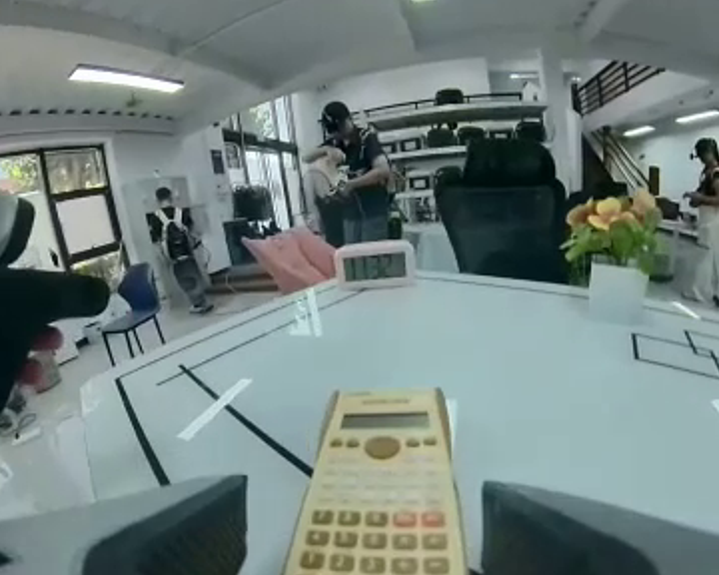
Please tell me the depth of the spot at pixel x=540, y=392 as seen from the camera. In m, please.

0.206m

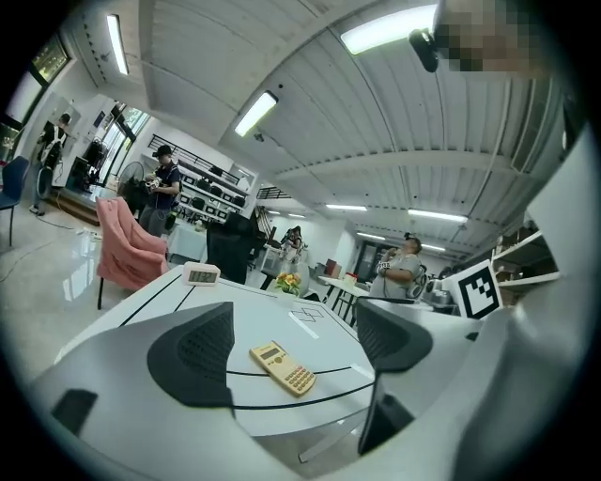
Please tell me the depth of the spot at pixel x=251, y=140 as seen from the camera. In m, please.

2.741m

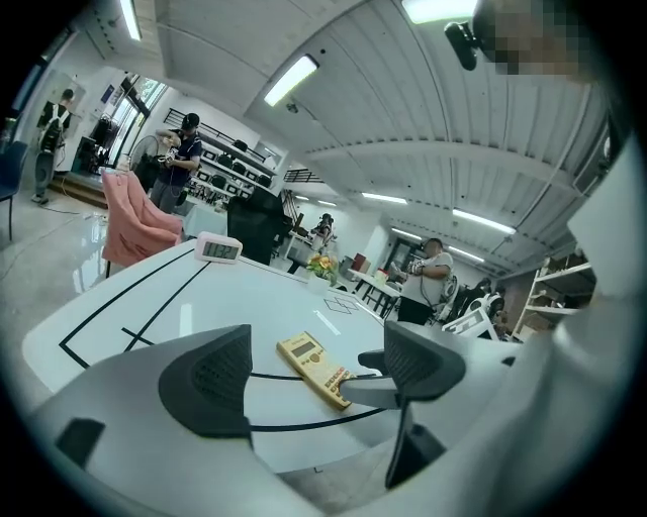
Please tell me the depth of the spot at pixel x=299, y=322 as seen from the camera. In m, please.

0.349m

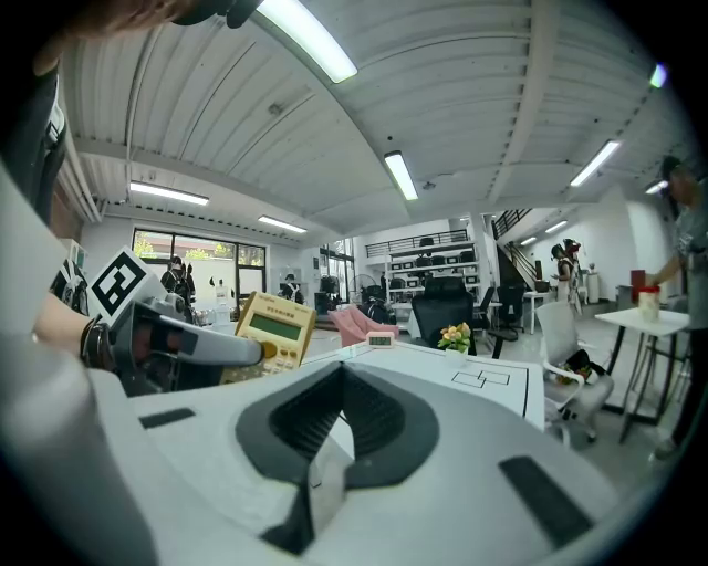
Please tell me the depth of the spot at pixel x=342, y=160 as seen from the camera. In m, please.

1.999m

